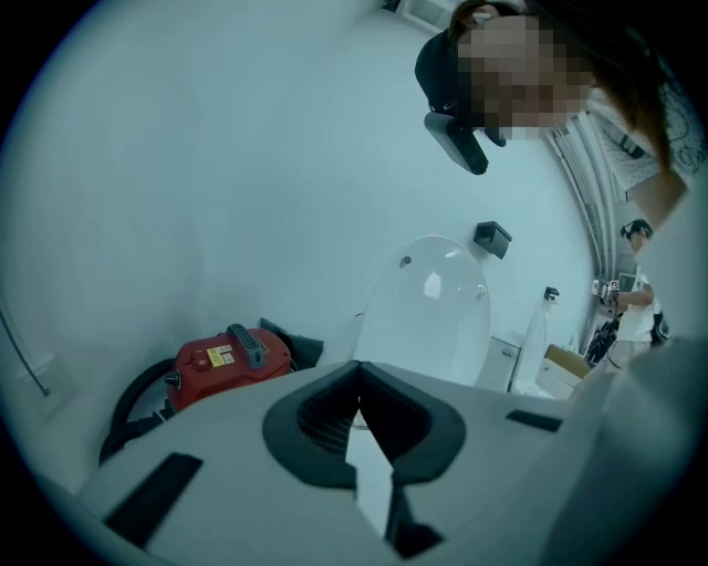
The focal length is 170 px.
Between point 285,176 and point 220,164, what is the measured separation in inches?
11.01

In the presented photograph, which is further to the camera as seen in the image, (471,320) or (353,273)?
(353,273)

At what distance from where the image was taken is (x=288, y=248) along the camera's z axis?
57.7 centimetres

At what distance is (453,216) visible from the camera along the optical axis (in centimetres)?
67.0

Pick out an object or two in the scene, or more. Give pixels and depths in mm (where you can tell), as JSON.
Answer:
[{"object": "red vacuum cleaner", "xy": [227, 359], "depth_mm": 289}, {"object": "person", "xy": [635, 297]}]

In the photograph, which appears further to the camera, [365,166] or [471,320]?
[365,166]

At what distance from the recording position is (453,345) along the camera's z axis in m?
0.360

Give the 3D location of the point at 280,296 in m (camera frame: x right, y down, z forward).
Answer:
(-0.287, 0.055, 0.601)

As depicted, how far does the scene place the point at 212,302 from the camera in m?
0.547

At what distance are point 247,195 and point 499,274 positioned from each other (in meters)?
1.282

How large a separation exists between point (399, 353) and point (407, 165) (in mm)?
698

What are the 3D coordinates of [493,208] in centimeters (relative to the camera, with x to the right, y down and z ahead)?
(74.3, -40.1, 70.6)

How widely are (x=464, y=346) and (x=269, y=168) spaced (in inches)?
33.25

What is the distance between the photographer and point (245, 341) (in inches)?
12.53

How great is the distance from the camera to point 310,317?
2.087 feet

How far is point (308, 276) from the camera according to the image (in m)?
0.607

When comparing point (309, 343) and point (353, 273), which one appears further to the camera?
point (353, 273)

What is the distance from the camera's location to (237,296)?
56.8 cm
